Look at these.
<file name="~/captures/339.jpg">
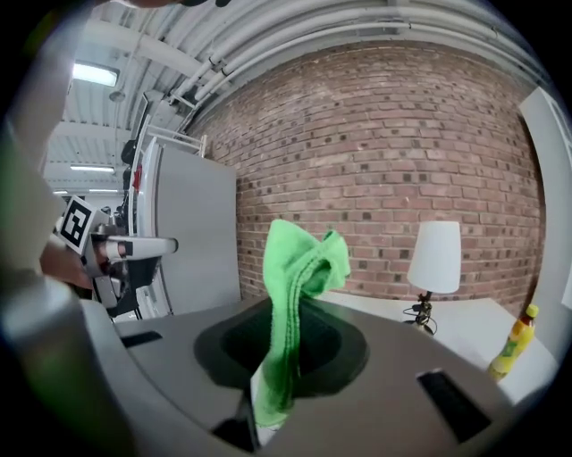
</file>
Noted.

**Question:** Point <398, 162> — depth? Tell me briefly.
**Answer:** Depth: 49.6 cm.

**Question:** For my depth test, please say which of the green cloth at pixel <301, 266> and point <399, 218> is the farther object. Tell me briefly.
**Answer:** Point <399, 218>, by depth.

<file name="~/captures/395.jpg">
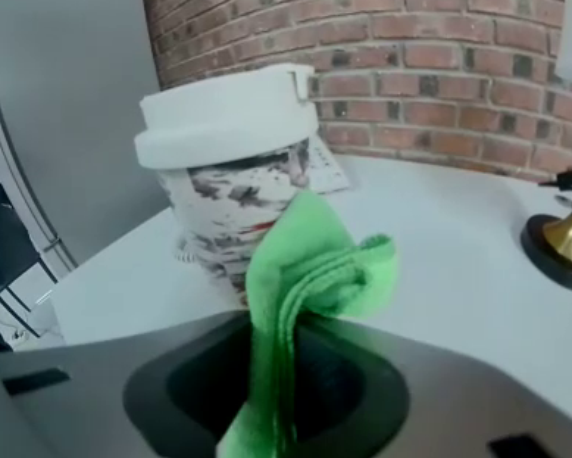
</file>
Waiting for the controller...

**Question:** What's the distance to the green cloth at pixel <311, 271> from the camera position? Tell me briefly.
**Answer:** 9.8 cm.

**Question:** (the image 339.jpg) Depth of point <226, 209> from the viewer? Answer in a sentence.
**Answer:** It's about 82.6 cm away.

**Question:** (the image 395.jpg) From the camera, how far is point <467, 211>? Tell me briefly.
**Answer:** 29.7 cm or so.

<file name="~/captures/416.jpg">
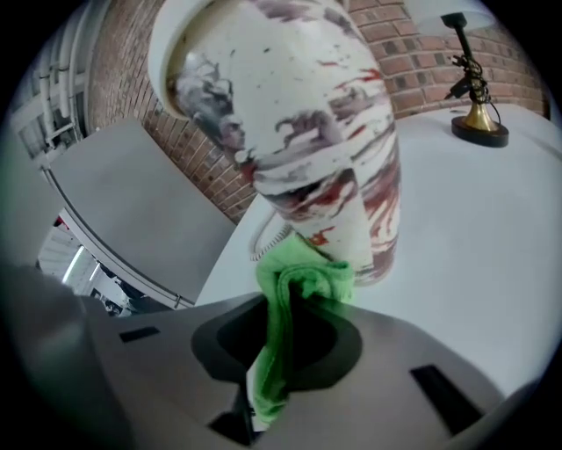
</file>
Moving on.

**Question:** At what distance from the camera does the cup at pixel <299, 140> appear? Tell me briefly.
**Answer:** Close to 2.8 cm.

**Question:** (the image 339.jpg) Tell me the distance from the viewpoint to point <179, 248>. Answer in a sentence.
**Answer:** It's about 56.6 cm away.

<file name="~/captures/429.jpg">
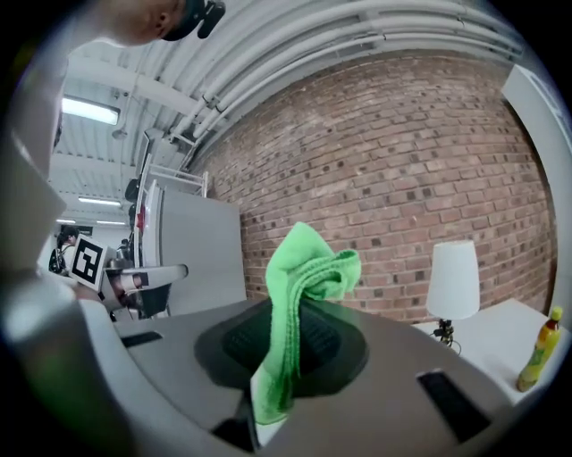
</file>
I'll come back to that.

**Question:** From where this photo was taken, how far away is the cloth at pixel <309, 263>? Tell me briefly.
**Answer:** Roughly 10.0 cm.

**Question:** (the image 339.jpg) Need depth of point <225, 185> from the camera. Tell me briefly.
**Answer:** 80.0 cm, roughly.

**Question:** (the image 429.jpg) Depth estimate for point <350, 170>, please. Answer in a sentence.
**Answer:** I'd estimate 62.2 cm.

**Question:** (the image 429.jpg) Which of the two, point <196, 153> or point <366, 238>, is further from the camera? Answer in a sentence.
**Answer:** My answer is point <196, 153>.

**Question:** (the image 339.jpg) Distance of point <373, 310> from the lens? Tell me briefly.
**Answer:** 48.1 cm or so.

